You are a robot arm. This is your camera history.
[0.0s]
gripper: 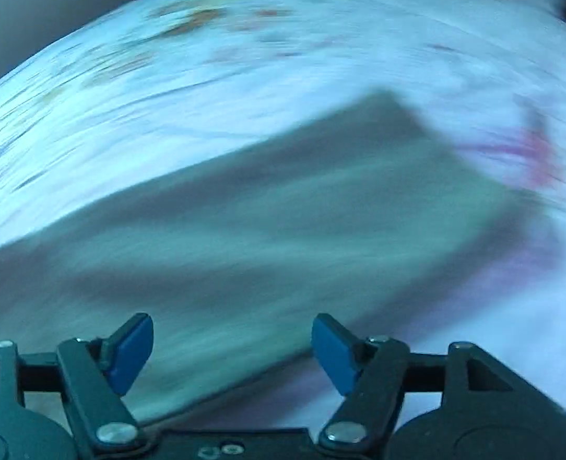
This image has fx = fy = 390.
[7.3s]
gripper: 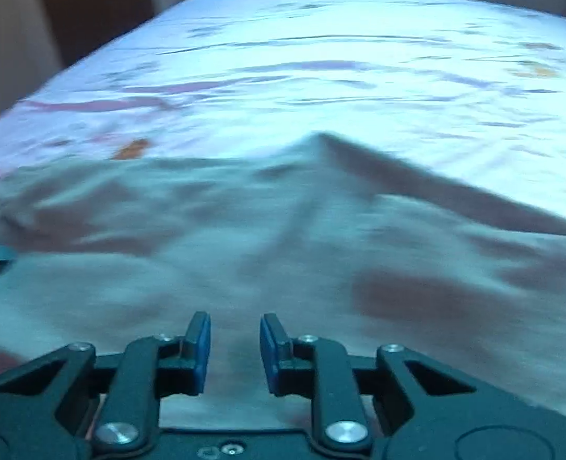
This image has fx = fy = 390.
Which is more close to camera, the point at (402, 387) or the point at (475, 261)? the point at (402, 387)
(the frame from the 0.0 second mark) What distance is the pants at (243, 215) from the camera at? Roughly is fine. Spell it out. twenty-three centimetres
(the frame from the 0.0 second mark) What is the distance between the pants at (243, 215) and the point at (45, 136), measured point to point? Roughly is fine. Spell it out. thirty-five centimetres
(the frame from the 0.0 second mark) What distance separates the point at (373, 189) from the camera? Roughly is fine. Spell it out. twenty-two centimetres
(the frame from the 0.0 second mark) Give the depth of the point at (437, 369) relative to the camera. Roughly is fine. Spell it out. eight centimetres
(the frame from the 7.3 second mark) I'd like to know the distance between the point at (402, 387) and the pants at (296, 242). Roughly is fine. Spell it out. seventeen centimetres
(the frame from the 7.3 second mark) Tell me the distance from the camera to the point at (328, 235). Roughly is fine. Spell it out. twenty-five centimetres
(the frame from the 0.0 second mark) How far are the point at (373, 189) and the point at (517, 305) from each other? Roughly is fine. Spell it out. eleven centimetres
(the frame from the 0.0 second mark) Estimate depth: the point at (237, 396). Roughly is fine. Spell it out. sixteen centimetres
